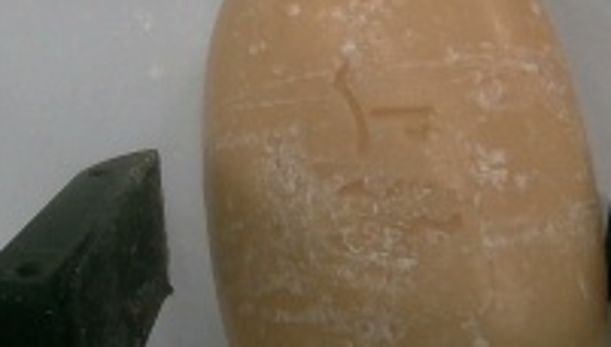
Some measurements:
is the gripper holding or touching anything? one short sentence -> It doesn't look like it's holding anything, as there's a visible gap between the dark finger on the left and the nearest object.
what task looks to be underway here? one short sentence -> The gripper seems to be lined up to pick up the object in front of it.
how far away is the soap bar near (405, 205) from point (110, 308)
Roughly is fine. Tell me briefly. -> Best guess: 4 cm.
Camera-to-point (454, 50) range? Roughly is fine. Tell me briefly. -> Roughly 8 cm.
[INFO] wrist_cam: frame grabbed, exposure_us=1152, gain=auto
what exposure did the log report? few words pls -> 1152 µs
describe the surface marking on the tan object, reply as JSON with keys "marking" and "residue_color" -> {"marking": "shallow indented lines and scratches", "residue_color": "white"}
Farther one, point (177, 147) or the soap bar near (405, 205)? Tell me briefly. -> It would be point (177, 147).
